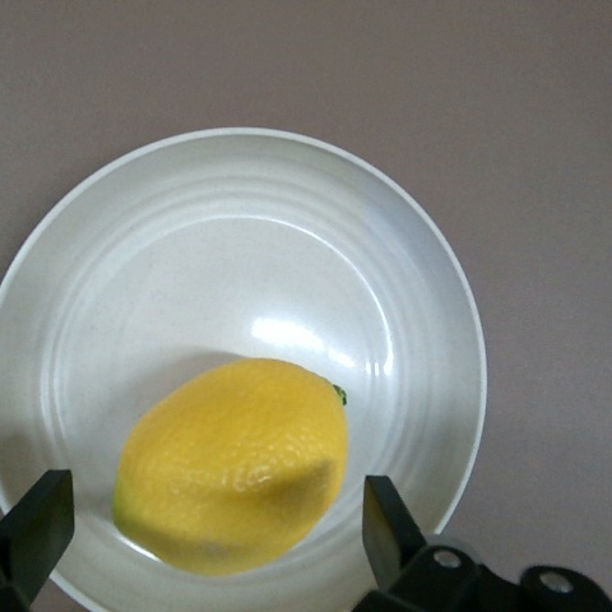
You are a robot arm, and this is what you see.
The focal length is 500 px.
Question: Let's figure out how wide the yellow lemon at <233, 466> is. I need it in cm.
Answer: 6.5 cm

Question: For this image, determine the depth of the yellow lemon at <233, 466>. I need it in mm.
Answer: 145 mm

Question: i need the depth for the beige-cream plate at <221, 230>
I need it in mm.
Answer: 203 mm

